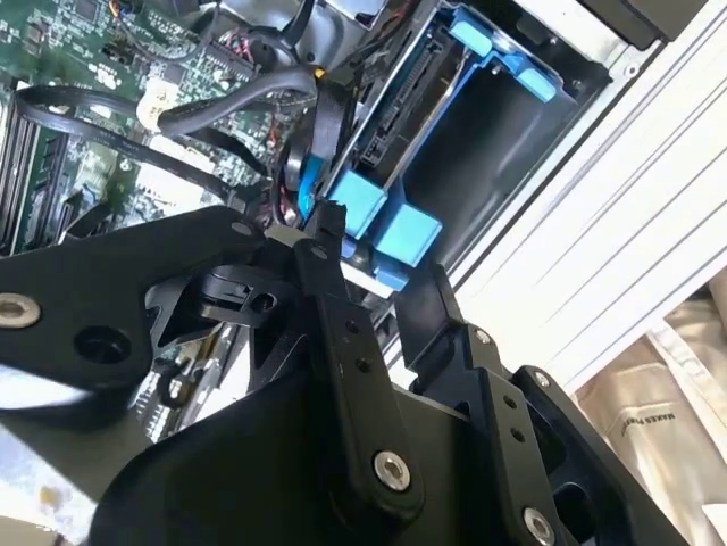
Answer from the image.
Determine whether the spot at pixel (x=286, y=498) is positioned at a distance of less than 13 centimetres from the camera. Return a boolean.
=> true
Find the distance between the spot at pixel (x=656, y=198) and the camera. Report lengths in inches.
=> Close to 14.3 inches.
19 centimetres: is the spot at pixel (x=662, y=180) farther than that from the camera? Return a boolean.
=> true
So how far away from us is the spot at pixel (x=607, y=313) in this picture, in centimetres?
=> It's 42.7 centimetres away.
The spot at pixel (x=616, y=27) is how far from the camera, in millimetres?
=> It's roughly 151 millimetres from the lens.
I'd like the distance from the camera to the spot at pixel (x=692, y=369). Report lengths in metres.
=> I'd say 0.527 metres.
